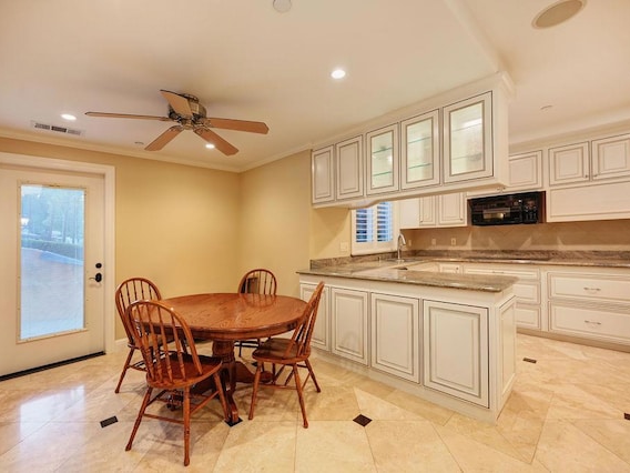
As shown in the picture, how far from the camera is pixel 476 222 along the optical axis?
4.53m

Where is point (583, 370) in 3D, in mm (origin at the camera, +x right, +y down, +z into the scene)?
(2510, 1252, 3004)

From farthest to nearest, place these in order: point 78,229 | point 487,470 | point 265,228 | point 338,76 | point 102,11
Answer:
point 265,228
point 78,229
point 338,76
point 487,470
point 102,11

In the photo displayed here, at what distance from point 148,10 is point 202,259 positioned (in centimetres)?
321

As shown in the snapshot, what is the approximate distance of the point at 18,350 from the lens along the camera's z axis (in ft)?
9.63

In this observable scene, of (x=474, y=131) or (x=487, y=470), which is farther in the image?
(x=474, y=131)

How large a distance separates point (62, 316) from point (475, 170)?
4294 millimetres

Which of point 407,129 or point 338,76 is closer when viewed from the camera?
point 338,76

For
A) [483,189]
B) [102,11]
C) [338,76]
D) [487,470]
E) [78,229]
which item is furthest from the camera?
[78,229]

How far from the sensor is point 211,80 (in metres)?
2.15

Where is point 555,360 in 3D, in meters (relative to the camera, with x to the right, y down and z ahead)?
(2.42, 1.25, 3.23)

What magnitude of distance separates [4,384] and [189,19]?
11.5 ft

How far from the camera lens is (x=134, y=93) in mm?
2272

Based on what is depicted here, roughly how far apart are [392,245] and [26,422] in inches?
177

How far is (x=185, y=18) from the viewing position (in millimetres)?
1554

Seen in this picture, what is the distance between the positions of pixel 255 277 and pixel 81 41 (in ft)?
9.73

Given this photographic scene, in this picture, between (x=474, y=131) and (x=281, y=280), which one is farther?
(x=281, y=280)

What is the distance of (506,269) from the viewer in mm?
4121

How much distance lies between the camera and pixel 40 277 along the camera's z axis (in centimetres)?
307

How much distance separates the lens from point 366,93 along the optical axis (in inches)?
97.6

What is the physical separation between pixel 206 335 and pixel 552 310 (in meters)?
3.99

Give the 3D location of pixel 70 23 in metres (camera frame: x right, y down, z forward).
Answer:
(-1.29, -1.12, 1.54)

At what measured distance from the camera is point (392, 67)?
211 cm
